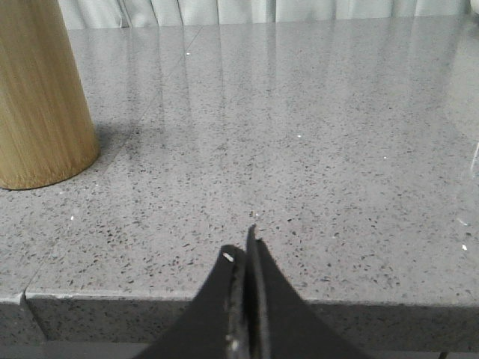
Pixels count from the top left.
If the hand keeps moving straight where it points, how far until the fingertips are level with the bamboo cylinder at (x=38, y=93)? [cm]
13.8
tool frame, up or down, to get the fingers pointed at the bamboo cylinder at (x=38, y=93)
up
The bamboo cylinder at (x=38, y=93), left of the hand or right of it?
left
